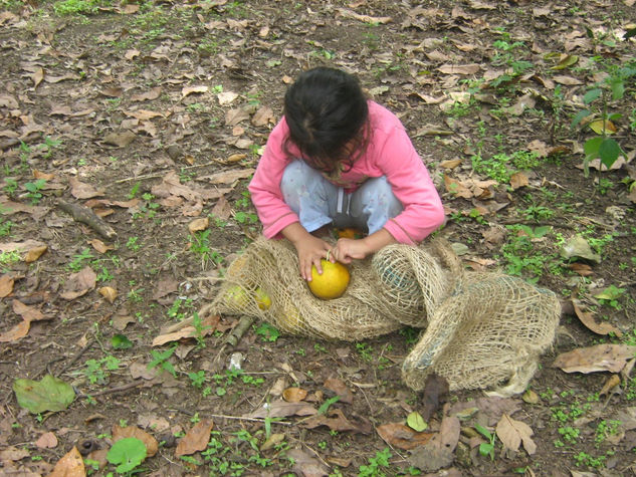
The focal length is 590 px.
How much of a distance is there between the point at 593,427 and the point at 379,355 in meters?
0.90

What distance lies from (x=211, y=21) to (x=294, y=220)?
3522 millimetres

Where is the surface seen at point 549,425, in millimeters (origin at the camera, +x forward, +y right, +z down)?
(2357, 919, 743)

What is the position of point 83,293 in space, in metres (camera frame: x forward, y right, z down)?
(3.00, -1.19, 0.28)

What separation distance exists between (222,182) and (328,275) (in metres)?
1.44

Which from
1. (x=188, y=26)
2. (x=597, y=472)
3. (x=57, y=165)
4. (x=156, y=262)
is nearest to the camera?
(x=597, y=472)

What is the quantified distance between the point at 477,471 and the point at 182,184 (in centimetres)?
253

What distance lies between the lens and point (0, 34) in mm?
5520

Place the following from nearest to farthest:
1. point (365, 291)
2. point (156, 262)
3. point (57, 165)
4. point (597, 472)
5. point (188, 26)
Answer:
point (597, 472), point (365, 291), point (156, 262), point (57, 165), point (188, 26)

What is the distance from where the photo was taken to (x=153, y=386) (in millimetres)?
2562

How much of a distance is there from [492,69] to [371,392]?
332 centimetres

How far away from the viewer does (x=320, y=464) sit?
2.25 meters

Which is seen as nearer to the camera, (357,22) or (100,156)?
(100,156)

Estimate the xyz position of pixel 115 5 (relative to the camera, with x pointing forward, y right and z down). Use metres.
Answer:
(6.01, -2.06, -2.36)

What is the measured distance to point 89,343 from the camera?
2760 mm

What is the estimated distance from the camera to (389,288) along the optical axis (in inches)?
100

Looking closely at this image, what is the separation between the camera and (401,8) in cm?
581

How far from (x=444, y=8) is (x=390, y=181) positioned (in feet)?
12.2

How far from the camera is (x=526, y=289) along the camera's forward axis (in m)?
2.62

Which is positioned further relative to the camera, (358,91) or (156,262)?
(156,262)

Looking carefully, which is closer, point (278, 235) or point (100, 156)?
point (278, 235)

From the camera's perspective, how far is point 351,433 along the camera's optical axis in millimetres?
2361

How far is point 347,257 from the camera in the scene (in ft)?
9.02
